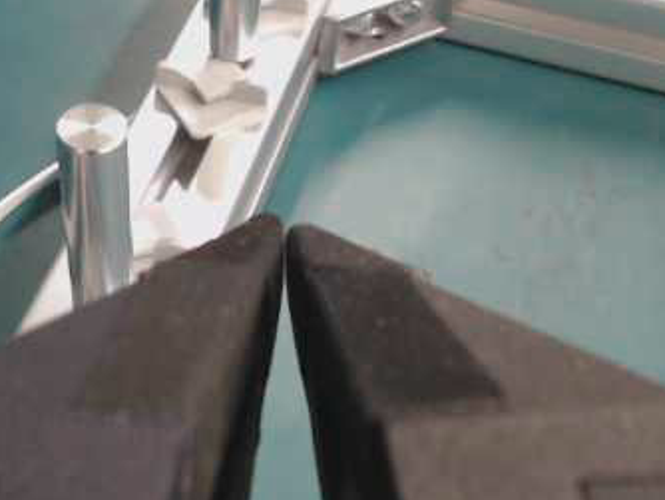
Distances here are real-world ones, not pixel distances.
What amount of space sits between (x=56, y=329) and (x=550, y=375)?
0.150 ft

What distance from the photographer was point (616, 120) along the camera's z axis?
337mm

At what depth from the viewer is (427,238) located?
30.4 cm

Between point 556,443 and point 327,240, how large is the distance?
0.067 m

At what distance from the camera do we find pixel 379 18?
0.332 m

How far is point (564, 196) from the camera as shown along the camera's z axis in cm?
31.8

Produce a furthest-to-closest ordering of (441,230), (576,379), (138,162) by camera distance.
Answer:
(441,230)
(138,162)
(576,379)

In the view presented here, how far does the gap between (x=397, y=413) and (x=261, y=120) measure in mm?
191

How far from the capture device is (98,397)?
3.95 inches

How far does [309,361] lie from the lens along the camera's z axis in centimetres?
15.0

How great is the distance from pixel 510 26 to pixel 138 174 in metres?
0.121

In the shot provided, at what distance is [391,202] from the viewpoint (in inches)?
12.21

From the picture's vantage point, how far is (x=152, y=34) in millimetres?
341

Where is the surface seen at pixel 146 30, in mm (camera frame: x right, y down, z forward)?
(-51, -60, 342)

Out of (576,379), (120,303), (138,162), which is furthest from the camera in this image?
(138,162)

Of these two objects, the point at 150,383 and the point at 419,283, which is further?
the point at 419,283

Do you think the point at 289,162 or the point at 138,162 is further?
the point at 289,162

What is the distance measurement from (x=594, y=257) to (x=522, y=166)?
32 mm

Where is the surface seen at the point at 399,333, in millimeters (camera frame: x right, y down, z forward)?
(6, 8, 115)

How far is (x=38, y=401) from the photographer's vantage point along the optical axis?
99mm

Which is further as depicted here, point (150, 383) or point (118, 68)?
point (118, 68)

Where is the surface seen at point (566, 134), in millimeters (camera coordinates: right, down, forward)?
(61, -30, 332)
